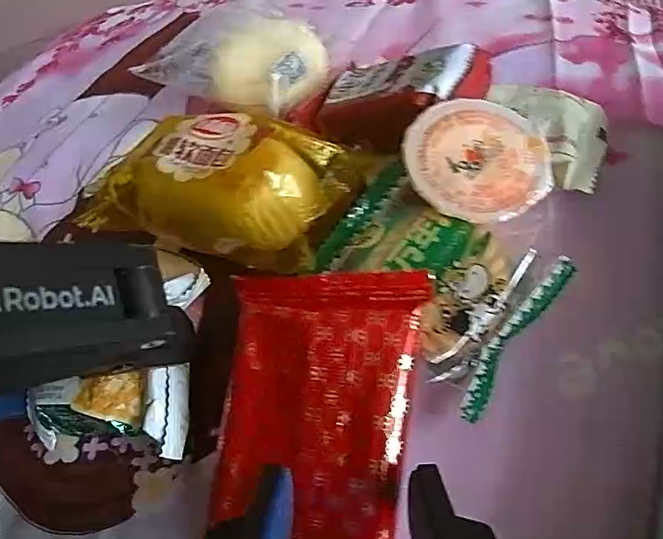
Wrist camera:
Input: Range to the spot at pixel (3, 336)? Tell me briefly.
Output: Looks like 64 millimeters.
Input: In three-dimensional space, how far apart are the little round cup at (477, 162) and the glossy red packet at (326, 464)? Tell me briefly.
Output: Somewhere around 103 millimeters.
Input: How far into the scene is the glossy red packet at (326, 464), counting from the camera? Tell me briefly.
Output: Estimated at 125 millimeters.
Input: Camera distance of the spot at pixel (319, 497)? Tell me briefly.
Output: Roughly 122 millimeters from the viewpoint.
